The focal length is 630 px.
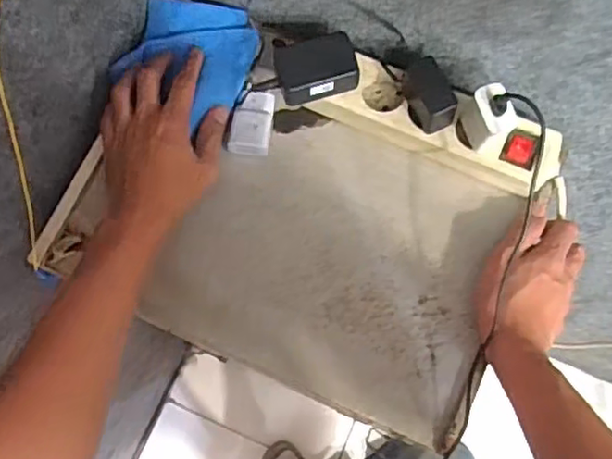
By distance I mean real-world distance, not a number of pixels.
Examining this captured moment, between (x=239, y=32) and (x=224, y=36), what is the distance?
0.015 metres

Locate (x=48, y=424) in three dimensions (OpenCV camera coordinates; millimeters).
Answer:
(-149, 113, 364)

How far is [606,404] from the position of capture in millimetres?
1442

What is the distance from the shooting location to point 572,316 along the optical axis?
1081 millimetres

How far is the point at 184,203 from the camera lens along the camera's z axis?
1.690 feet

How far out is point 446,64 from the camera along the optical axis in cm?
55.0

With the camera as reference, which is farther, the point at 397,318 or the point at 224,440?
the point at 224,440

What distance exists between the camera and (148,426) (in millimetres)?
1347

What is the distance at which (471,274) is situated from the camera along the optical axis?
55.0 centimetres

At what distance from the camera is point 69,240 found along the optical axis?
0.568 m

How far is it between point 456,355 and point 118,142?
0.339m

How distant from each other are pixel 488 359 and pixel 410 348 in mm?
64

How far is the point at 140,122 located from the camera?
0.530 metres

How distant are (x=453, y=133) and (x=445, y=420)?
0.787ft

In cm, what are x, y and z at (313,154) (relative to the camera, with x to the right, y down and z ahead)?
(0.7, -6.9, 58.4)

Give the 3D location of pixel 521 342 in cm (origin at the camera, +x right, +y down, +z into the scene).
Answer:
(16.4, 8.6, 48.6)

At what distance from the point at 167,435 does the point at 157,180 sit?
1010 mm

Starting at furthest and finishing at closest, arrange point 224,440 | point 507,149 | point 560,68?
point 224,440
point 507,149
point 560,68

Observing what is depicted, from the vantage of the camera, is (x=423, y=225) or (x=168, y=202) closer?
(x=168, y=202)

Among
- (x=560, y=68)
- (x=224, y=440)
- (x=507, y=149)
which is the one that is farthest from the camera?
(x=224, y=440)

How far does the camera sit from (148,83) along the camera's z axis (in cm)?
54.6

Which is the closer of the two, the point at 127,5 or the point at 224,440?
the point at 127,5

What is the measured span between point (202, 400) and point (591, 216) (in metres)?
0.944
